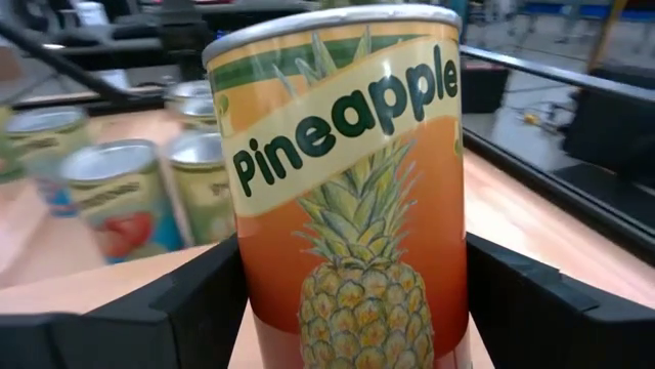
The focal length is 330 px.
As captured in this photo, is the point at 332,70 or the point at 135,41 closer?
the point at 332,70

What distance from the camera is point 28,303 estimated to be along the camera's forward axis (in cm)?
20.1

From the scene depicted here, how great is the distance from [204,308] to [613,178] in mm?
2560

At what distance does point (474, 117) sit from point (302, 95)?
310.7cm

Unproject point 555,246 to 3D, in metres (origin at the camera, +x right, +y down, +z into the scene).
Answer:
(0.210, 0.054, 0.301)

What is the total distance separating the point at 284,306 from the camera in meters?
0.080

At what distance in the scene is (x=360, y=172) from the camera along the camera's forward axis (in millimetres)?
70

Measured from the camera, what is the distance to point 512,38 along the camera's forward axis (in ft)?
14.511

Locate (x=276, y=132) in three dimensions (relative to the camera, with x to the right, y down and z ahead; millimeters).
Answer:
(-10, -12, 71)

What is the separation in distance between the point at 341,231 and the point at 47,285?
238 millimetres

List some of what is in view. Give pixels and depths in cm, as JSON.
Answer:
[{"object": "pineapple can", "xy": [348, 195], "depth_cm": 7.1}]

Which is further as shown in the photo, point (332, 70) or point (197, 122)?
point (197, 122)

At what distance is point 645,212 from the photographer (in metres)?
1.674

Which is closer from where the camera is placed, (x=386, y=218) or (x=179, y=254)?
(x=386, y=218)

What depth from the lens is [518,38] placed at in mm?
4486

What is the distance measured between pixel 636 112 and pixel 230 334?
2.496 meters

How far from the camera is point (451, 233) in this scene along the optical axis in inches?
3.19

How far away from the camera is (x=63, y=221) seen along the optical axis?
1.125 feet
